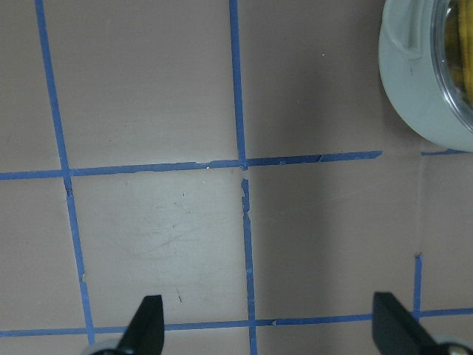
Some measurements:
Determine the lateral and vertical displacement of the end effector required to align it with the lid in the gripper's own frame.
21.3 cm right and 20.1 cm up.
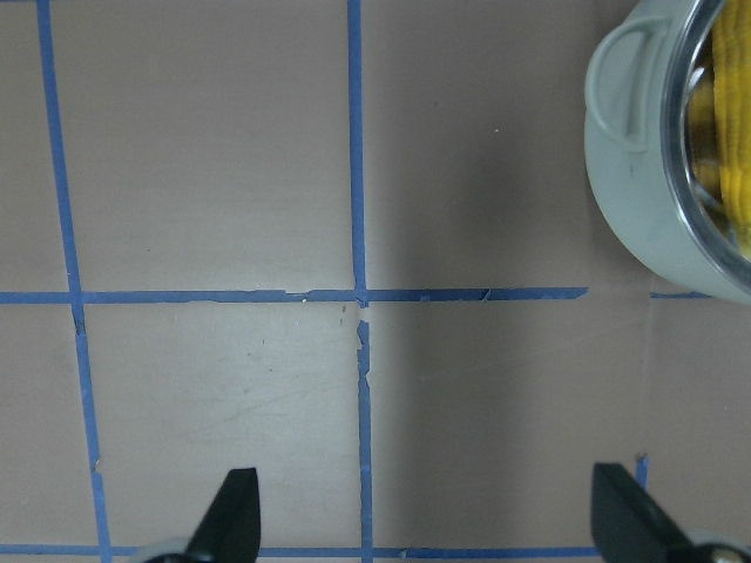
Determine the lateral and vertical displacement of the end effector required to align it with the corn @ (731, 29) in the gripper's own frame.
20.5 cm right and 19.4 cm up.
